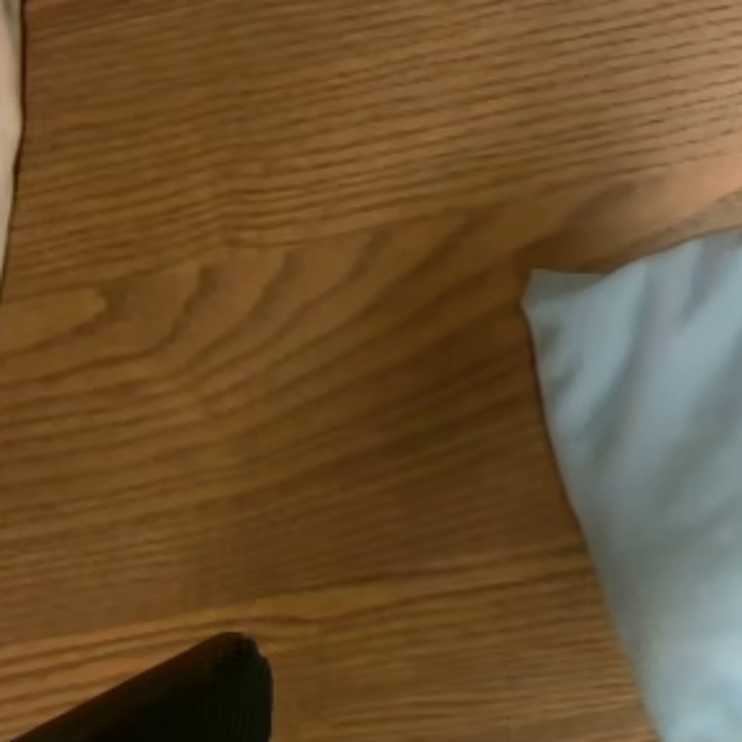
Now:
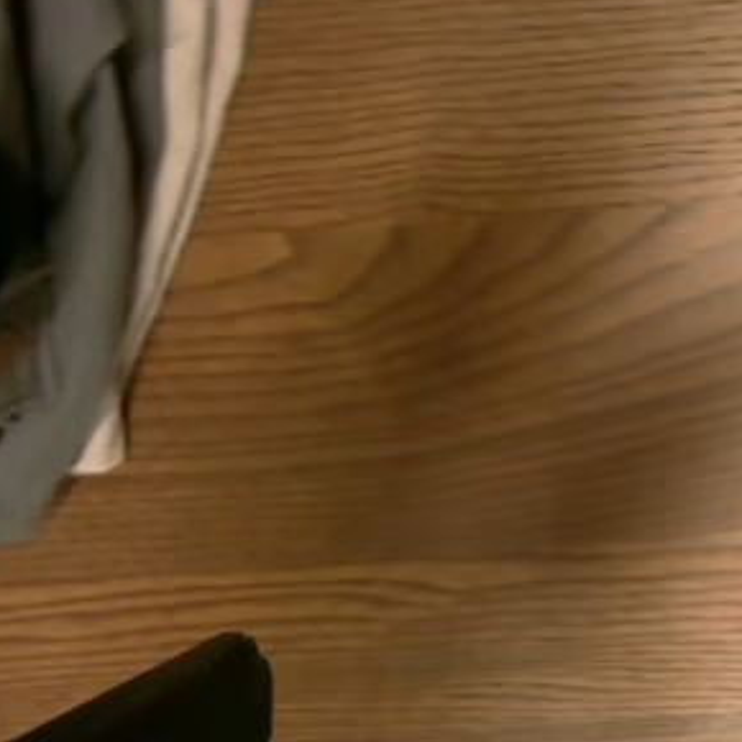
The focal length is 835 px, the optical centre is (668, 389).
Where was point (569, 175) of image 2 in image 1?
[364, 195]
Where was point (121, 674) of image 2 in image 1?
out of view
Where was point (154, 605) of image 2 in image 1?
[26, 670]
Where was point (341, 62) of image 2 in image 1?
[122, 112]
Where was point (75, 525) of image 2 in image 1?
out of view
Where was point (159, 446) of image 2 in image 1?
[6, 513]
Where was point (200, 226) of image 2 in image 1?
[10, 291]
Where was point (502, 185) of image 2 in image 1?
[300, 214]
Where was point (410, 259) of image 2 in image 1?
[222, 298]
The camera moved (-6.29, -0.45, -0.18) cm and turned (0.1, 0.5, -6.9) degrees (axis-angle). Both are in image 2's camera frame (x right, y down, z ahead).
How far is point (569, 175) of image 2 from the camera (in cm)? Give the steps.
In image 1: (364, 195)
Lens distortion: small
With the camera's turn undone = (364, 195) rotated by (-0.1, -0.5, 6.9) degrees = (381, 160)
Disparity in x = 381 − 569 = -188 px
Pixels from centre = 381 − 668 = -287 px
Depth = (focal length × move right − pixels from centre × move ahead) / disparity = (835 × (-6.29) − (-287) × (-0.18)) / (-188) = (-5252.15 − 51.66) / (-188) = -5303.81 / (-188) = 28.2 cm
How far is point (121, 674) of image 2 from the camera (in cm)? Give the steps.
In image 1: out of view, so can't triangulate
Estimated depth ≈ 31.6 cm
